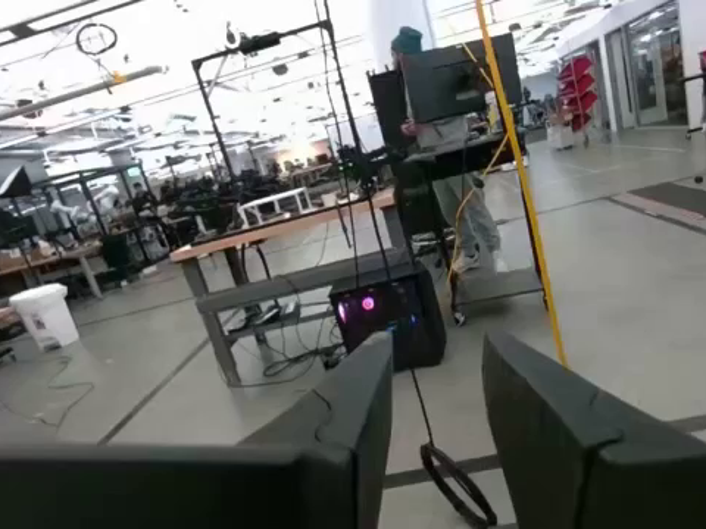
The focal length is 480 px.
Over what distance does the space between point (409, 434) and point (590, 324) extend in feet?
3.546

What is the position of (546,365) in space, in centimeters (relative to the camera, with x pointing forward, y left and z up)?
(8.3, -3.5, -1.8)

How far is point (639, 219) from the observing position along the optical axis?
11.314 ft

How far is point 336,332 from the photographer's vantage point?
112.88 inches

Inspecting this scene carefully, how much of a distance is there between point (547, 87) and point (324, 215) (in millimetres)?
4820

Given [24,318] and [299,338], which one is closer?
[299,338]

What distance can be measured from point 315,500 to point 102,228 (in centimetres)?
652.0

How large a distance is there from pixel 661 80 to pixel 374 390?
7532 mm

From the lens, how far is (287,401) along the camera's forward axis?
236.1 centimetres

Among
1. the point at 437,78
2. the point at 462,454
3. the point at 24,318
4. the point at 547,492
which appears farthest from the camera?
the point at 24,318

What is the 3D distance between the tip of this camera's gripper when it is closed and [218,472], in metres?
0.078

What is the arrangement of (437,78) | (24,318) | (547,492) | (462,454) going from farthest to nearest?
(24,318) → (437,78) → (462,454) → (547,492)

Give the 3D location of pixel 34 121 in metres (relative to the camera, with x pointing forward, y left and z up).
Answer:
(5.612, 3.579, 1.619)

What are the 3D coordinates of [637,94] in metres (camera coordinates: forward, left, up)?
(5.967, -3.748, 2.238)

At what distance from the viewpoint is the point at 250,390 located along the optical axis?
102.72 inches

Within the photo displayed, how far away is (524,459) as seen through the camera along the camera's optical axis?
0.079 metres

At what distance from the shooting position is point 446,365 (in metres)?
2.219

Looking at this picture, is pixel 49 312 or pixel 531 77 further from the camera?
pixel 531 77

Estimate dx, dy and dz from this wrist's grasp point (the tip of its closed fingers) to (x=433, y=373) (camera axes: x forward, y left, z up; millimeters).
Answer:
(2055, -353, -484)

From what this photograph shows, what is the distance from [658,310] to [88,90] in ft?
19.213

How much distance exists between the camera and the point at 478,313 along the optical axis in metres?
2.669

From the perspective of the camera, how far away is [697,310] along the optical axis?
204.6 centimetres

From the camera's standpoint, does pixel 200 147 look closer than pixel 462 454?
No

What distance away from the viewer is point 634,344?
1944mm

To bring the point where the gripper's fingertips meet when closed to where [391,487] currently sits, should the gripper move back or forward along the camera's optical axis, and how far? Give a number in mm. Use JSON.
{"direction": "forward", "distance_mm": 1443}

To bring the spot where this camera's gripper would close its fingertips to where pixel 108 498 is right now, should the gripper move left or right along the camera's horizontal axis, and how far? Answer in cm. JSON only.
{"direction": "left", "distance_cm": 3.7}

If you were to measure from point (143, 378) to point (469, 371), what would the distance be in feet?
7.228
